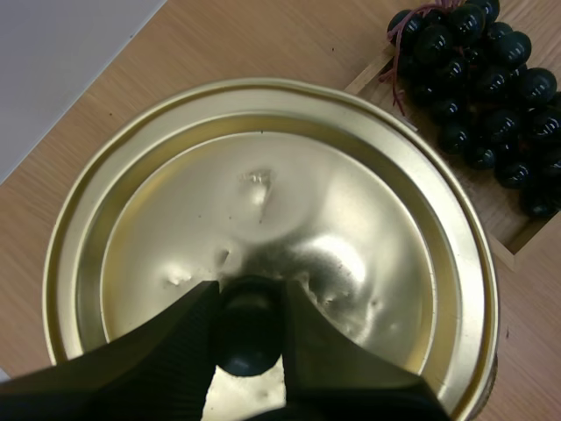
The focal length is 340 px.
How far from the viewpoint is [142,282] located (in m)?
0.142

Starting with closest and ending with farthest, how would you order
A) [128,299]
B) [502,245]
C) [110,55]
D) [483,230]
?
1. [483,230]
2. [128,299]
3. [502,245]
4. [110,55]

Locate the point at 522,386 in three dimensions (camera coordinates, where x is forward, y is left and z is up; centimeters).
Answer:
(23.9, -16.7, -12.7)

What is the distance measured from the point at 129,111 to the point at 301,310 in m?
0.223

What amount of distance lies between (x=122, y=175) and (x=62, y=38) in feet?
0.662

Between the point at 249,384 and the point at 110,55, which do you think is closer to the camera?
the point at 249,384

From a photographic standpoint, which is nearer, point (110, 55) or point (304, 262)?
point (304, 262)

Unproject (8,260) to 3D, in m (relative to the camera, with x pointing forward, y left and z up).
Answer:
(0.260, 0.213, -0.042)

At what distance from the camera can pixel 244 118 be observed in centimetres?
13.0

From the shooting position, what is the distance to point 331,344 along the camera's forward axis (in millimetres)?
79

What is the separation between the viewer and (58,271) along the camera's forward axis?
0.438 ft

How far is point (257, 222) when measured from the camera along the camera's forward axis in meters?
0.138

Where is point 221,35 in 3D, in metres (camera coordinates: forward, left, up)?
(0.254, 0.047, 0.127)

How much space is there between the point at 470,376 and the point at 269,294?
0.261 ft

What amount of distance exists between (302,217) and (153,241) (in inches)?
2.44

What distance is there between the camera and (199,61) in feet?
0.835

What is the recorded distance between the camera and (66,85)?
10.02 inches

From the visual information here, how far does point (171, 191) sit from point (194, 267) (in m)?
0.033

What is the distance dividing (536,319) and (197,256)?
9.52 inches

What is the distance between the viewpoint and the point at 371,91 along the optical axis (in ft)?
0.777

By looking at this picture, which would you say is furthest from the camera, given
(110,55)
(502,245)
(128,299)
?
(110,55)

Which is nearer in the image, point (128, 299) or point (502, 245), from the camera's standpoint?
point (128, 299)

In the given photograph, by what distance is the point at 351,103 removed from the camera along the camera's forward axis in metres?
0.126
